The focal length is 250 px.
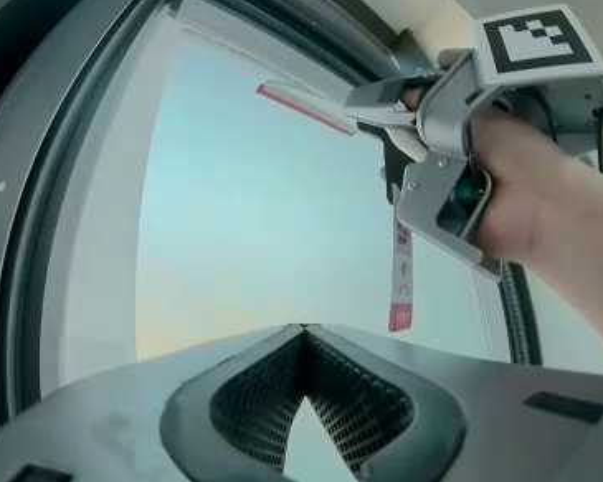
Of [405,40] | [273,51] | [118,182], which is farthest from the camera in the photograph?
[405,40]

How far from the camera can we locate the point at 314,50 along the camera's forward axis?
0.855 ft

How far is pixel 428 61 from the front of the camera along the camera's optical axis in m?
0.758

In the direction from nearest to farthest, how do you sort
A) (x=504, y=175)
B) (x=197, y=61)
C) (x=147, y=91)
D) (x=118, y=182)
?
1. (x=504, y=175)
2. (x=118, y=182)
3. (x=147, y=91)
4. (x=197, y=61)

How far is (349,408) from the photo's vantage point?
0.084m

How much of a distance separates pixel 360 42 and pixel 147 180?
1.088 ft

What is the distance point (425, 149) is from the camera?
0.523 feet

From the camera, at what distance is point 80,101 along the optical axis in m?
0.098

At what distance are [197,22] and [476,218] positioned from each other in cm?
36.5

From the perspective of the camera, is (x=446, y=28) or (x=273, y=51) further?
(x=446, y=28)

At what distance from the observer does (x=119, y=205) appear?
16.0cm

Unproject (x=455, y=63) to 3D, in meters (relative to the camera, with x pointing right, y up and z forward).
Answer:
(0.087, 0.096, 0.105)

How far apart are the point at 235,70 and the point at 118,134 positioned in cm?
18.5

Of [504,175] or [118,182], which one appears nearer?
[504,175]

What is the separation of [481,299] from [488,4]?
52.70 inches

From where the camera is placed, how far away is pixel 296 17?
22.8 cm

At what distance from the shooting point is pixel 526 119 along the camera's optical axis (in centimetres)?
9.8

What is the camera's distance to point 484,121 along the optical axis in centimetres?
10.5

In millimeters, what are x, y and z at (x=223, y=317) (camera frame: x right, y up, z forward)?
(-61, -62, 193)

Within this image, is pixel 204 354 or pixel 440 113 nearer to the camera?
pixel 204 354

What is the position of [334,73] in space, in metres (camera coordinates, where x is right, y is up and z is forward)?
(0.046, 0.225, 0.290)

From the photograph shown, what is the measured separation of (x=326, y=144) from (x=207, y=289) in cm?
26.2

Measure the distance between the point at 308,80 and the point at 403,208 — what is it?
0.307 metres
